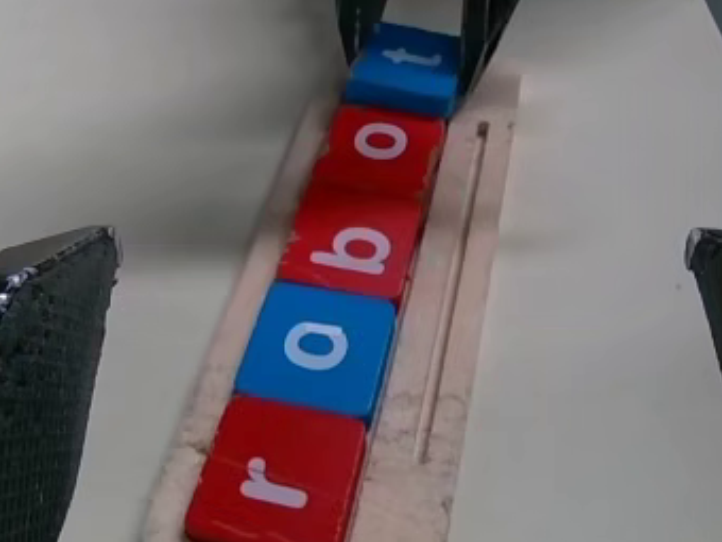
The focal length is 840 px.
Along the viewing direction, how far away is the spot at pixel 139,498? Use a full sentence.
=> The spot at pixel 139,498 is at a depth of 18.2 centimetres.
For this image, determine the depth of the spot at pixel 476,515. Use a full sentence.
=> The camera sees the spot at pixel 476,515 at a depth of 18.0 centimetres.
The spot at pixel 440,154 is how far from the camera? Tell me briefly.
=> The spot at pixel 440,154 sits 24.0 centimetres from the camera.
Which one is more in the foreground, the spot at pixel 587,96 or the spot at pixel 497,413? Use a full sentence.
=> Of the spot at pixel 497,413 and the spot at pixel 587,96, the one nearer the lens is the spot at pixel 497,413.
